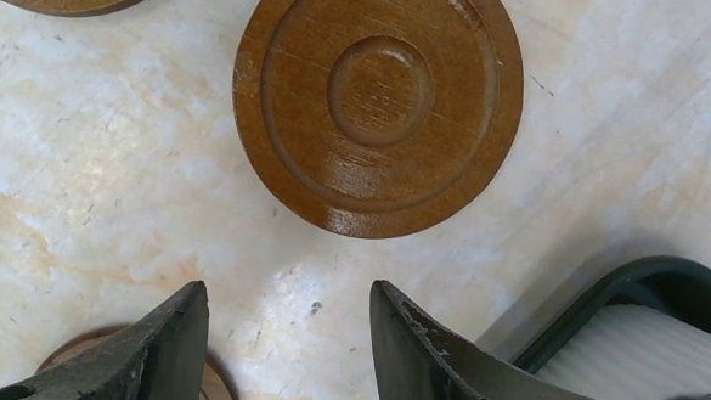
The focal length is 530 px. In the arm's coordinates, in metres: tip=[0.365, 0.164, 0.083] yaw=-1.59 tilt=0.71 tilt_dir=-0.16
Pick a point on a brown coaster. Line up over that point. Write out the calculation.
Brown coaster: pixel (379, 77)
Going straight down, the gripper lands at: (273, 243)
Gap right in the image ≈ 0.040 m
Gap up in the image ≈ 0.065 m
Image right, in the arm's axes = (cos(yaw), sin(yaw)) = (cos(-1.59), sin(-1.59)) = (-0.019, -1.000)
Image up, in the arm's axes = (-sin(yaw), cos(yaw)) = (1.000, -0.019)
Move = gap right * image right + gap up * image up = 0.040 * (-0.019, -1.000) + 0.065 * (1.000, -0.019) = (0.064, -0.041) m
New position = tip + move = (0.365, 0.164) + (0.064, -0.041) = (0.429, 0.123) m
Distance to move = sqrt(0.064^2 + (-0.041)^2) = 0.076 m
Already lined up (within 0.02 m)? 0.076 >= 0.02, so no
